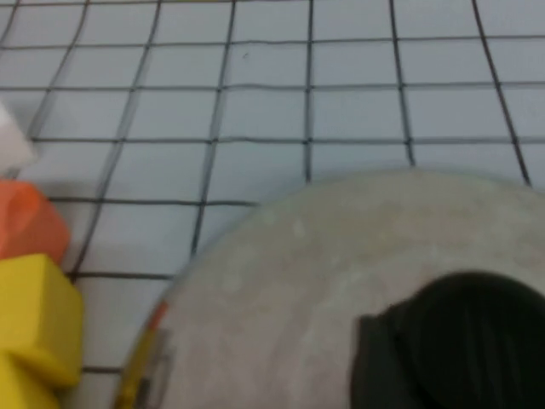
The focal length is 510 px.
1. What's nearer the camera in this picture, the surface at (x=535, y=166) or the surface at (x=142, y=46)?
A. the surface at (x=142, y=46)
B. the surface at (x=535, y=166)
B
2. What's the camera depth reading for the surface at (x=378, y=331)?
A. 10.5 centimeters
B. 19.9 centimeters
A
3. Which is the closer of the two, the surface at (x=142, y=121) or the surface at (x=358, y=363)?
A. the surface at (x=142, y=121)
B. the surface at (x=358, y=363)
B
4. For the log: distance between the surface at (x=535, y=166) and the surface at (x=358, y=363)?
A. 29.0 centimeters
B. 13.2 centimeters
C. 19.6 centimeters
C
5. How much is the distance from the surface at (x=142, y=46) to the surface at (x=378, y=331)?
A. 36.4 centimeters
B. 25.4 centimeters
B
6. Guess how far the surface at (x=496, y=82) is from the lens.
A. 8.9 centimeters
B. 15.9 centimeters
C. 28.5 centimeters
C
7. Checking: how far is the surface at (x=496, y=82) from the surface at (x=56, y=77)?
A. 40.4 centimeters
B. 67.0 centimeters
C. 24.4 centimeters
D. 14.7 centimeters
C
